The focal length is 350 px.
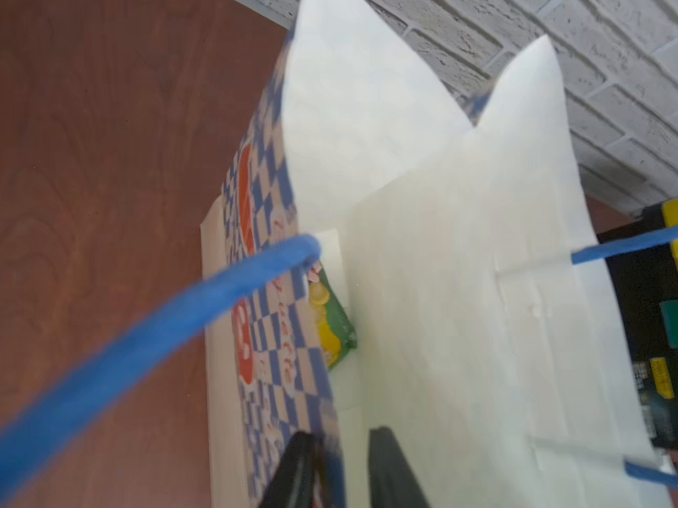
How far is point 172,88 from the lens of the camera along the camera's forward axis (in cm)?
36.1

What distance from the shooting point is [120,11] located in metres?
0.355

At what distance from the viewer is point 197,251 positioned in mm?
334

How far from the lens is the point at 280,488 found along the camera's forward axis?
0.071 metres

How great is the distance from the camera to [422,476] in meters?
0.179

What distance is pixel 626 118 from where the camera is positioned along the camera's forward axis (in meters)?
0.553

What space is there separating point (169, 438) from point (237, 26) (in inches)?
16.27

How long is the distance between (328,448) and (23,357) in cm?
29.1

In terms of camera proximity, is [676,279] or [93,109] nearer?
[93,109]

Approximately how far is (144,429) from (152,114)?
26.6cm

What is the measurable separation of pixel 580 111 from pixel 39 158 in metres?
0.704

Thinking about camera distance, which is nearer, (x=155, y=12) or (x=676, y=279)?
(x=155, y=12)

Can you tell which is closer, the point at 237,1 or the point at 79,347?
the point at 79,347

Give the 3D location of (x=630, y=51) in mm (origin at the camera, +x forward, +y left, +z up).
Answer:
(453, -389, 254)

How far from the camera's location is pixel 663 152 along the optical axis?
612mm

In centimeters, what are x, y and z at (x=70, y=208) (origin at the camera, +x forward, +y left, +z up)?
(29.7, 22.3, 3.6)

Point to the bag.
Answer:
(448, 253)

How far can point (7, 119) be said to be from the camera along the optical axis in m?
0.292
